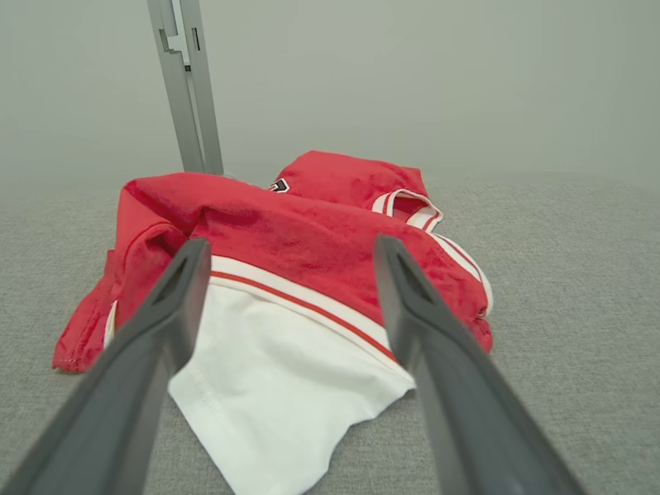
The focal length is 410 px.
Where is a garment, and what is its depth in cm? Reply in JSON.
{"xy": [294, 372], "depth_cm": 22.3}
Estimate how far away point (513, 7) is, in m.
0.613
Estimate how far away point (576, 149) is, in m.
0.723
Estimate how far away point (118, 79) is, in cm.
69.4
